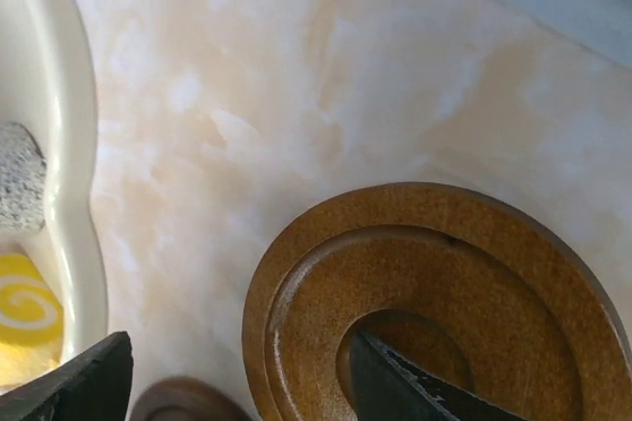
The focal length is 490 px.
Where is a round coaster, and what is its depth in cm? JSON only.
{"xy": [416, 263], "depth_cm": 13.4}
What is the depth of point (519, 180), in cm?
11.9
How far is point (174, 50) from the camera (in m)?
0.174
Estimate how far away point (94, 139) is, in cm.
21.0
